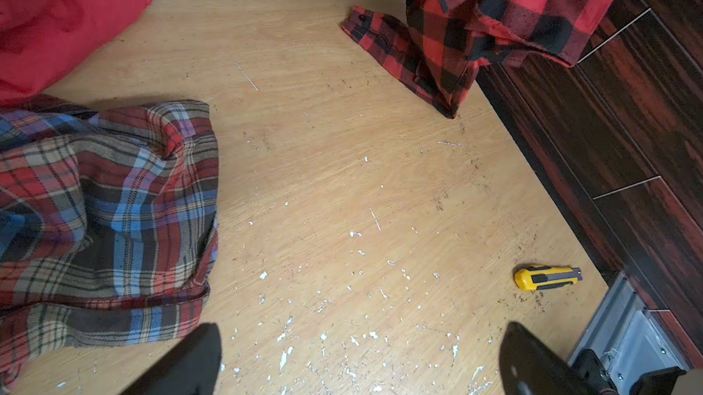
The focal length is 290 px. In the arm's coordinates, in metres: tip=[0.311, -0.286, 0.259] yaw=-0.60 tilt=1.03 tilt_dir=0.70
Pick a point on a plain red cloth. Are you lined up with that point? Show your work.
Plain red cloth: at (29, 1)
Spot straight below the gripper: (249, 345)
Offset right in the picture: about -0.231 m
Offset up in the picture: about 0.244 m
Picture right, in the arm's axes = (cos(yaw), sin(yaw)) = (cos(-0.60), sin(-0.60)) = (0.825, -0.565)
Picture up, in the arm's axes = (-sin(yaw), cos(yaw)) = (0.565, 0.825)
Move = offset right * picture right + offset up * picture up = -0.231 * (0.825, -0.565) + 0.244 * (0.565, 0.825) = (-0.053, 0.332) m
New position = tip + move = (0.311, -0.286) + (-0.053, 0.332) = (0.258, 0.046) m
Distance to move = sqrt((-0.053)^2 + 0.332^2) = 0.336 m
Lined up (within 0.02 m)? 0.336 >= 0.02, so no
